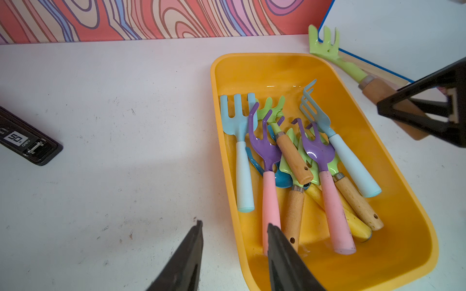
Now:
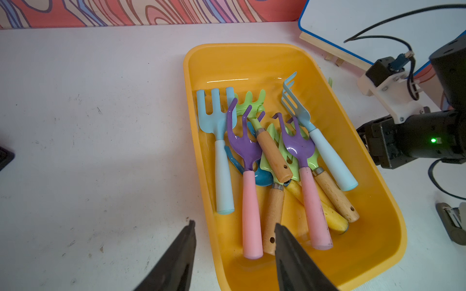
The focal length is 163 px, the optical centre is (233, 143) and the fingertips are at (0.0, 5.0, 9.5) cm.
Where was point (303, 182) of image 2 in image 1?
[323, 185]
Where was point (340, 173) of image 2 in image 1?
[362, 179]
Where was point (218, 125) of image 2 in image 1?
[239, 127]
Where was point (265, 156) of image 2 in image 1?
[285, 159]
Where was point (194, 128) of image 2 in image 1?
[220, 128]
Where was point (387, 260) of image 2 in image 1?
[417, 269]
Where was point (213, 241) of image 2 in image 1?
[237, 237]
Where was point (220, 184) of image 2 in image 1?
[241, 183]
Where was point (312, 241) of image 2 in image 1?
[333, 244]
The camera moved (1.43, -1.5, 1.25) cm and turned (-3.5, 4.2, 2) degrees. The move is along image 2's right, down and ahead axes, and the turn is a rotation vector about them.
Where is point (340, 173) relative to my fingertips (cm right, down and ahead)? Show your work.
In image 1: (362, 179)
Lens distortion: small
With the camera's turn undone = (362, 179) rotated by (3.5, -4.2, -2) degrees = (343, 163)
Shift in y = 163 - 173 = -10 px
Pixels from centre = 163 - 143 = 20 px
Depth = (focal length * move down - pixels from centre * move ahead) / shift = (163 * (-1.5) - 20 * 1.25) / (-10) = (-244.5 - 25) / (-10) = -269.5 / (-10) = 26.9 cm
Right of the camera ≈ 17.7 cm
Down from the camera ≈ 4.7 cm
Offset = (right, down, depth) - fingertips = (17.7, 4.7, 26.9) - (0.0, 5.0, 9.5) = (17.7, -0.3, 17.4) cm
If I closed now, would that point be between the fingertips? no
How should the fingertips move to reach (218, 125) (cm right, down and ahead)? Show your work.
In image 1: (239, 127)
Lens distortion: small
With the camera's turn undone = (239, 127) rotated by (3.5, -4.2, -2) degrees = (226, 117)
Shift in x = 226 - 218 = 8 px, too small to triangulate
Depth by eye ≈ 27.0 cm
Right of the camera ≈ -2.6 cm
Down from the camera ≈ -2.8 cm
Offset = (right, down, depth) - fingertips = (-2.6, -2.8, 27.0) - (0.0, 5.0, 9.5) = (-2.6, -7.8, 17.5) cm
If I closed now, would that point be between the fingertips? no
